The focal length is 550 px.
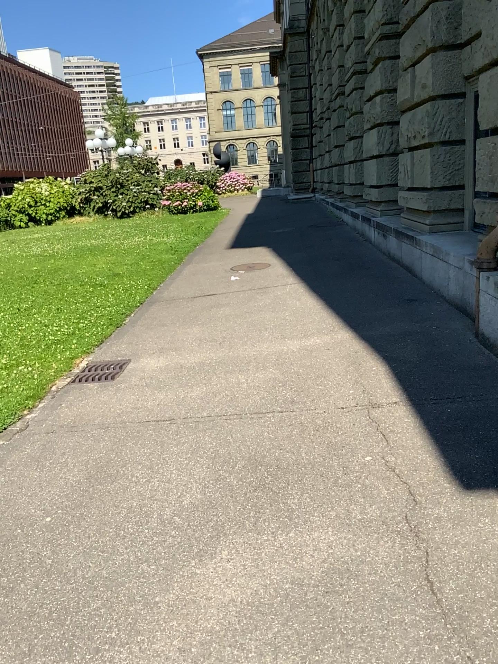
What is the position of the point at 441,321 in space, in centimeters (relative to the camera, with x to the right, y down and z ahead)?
(171, -3, 488)

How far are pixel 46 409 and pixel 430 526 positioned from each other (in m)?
2.76

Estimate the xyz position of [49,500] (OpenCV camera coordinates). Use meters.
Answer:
(-0.99, 0.88, 2.75)

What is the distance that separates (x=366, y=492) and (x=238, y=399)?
143cm

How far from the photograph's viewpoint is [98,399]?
4.04m

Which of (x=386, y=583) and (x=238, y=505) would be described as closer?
(x=386, y=583)

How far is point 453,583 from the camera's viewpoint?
1.94 m

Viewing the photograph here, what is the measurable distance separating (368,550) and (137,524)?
1019mm

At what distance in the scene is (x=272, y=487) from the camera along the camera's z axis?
8.77 ft

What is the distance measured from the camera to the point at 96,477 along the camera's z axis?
9.60ft

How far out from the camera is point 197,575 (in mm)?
2117

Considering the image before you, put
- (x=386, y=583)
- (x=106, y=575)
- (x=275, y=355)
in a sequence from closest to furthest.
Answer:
1. (x=386, y=583)
2. (x=106, y=575)
3. (x=275, y=355)

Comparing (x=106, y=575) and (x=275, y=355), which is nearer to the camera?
(x=106, y=575)

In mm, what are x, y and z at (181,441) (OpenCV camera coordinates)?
(-393, 689, 3268)

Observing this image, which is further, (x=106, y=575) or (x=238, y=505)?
(x=238, y=505)

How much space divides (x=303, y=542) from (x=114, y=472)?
1.19m

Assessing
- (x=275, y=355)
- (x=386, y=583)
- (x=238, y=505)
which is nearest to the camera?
(x=386, y=583)

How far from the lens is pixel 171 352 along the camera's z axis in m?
4.92

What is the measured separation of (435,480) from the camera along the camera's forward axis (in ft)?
8.38

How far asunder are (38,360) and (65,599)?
10.3ft

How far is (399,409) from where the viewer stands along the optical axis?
10.9ft

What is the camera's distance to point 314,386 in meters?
3.88

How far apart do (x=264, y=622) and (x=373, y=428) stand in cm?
150
